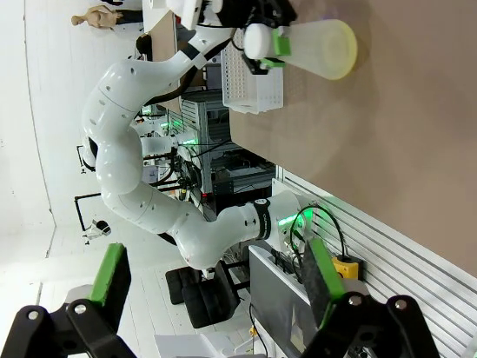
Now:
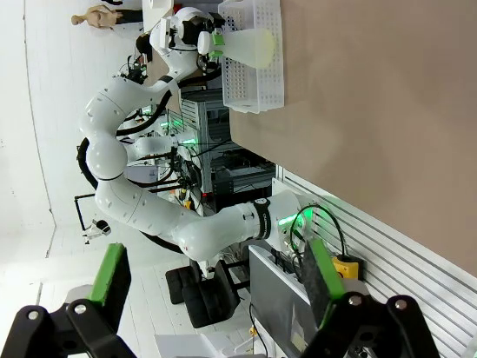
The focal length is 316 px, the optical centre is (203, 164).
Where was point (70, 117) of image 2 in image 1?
[70, 117]
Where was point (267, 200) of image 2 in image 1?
[267, 200]
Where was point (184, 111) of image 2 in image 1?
[184, 111]
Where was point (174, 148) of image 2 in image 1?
[174, 148]
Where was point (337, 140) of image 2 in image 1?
[337, 141]
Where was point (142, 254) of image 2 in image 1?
[141, 254]
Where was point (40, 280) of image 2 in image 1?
[40, 280]
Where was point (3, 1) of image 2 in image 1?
[3, 1]
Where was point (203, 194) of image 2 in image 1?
[203, 194]
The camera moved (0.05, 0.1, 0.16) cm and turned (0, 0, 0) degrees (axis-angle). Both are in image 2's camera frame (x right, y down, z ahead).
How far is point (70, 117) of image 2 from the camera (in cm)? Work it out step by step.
Match in image 1: (70, 117)
Lens distortion: too large to triangulate
Depth ≈ 366.9 cm
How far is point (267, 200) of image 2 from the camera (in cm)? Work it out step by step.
Match in image 1: (267, 200)
Lens distortion: small
Corrected for the turn = (267, 200) rotated by (0, 0, 0) degrees = (267, 200)
Shift in x = 267 − 267 = 0 px, too small to triangulate
Depth ≈ 94.2 cm
